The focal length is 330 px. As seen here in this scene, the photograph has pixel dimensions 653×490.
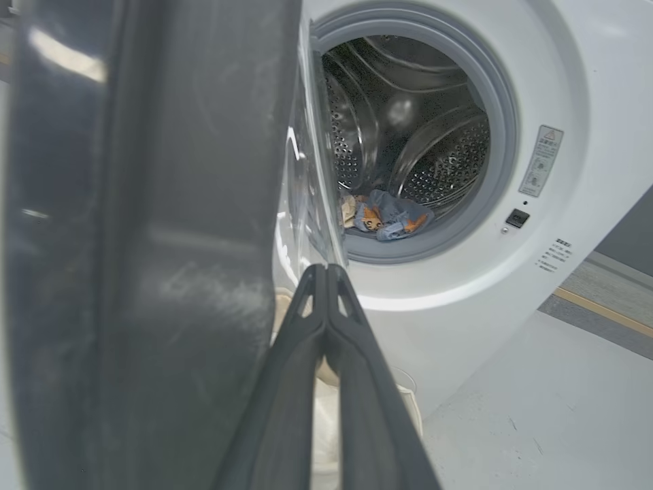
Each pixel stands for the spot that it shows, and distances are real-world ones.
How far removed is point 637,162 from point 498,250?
0.588ft

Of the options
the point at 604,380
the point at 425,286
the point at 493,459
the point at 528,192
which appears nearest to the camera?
the point at 528,192

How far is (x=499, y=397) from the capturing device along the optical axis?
803 millimetres

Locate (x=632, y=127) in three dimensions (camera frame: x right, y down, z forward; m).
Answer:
(0.324, -0.125, 0.334)

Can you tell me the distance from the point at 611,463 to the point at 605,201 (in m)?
0.78

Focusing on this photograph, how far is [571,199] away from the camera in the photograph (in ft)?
1.26

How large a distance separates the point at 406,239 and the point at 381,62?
447 mm

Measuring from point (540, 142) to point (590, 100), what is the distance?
0.06m

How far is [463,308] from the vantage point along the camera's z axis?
0.50 m

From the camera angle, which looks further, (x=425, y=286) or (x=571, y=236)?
(x=425, y=286)

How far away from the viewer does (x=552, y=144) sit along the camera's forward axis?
380 mm

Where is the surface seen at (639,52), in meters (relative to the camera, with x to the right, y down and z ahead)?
(0.304, -0.189, 0.305)

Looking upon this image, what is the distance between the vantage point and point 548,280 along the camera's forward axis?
0.44 meters

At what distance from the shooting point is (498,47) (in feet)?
1.17

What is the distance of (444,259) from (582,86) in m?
0.26

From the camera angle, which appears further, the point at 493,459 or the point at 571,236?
the point at 493,459

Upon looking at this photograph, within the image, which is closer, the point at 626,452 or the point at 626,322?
the point at 626,452

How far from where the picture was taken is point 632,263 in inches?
52.87

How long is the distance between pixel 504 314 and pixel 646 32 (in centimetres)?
36.1

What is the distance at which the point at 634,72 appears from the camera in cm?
31.3

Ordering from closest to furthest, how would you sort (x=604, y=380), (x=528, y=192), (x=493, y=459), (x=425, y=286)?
(x=528, y=192), (x=425, y=286), (x=493, y=459), (x=604, y=380)

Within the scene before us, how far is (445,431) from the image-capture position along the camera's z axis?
2.255 ft

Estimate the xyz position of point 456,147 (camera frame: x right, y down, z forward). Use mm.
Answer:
(308, -230, 786)
